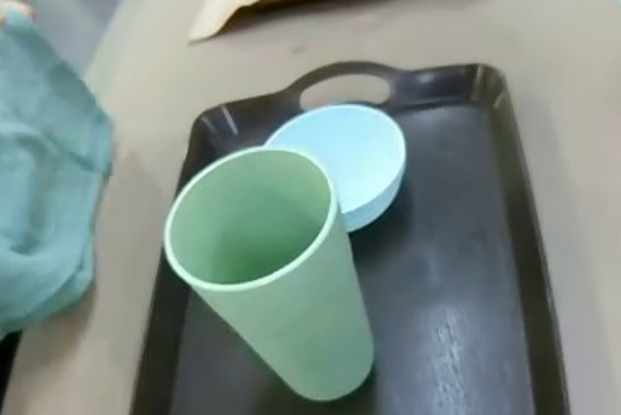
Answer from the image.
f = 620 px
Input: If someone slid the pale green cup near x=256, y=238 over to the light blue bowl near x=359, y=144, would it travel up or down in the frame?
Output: up
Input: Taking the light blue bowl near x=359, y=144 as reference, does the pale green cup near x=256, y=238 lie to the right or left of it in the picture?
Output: left
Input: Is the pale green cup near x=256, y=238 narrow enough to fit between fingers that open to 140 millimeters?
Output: yes
